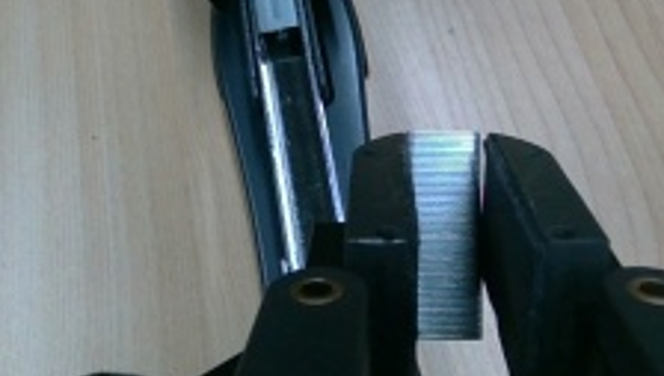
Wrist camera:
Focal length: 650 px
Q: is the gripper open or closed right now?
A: Partly closed, around a staple strip
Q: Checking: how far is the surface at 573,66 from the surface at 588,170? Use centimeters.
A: 4.1 cm
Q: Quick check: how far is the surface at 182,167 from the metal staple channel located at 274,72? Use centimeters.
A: Around 5.5 cm, point to point.
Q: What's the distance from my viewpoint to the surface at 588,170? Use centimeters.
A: 21.6 cm or so.
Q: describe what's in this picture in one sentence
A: A black two-finger gripper holds a silver ridged block that looks like a strip of staples, above an open dark stapler lying on a light wood-grain surface.
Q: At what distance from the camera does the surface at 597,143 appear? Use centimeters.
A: Approximately 21.9 cm.
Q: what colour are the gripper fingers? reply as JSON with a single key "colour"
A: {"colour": "black"}
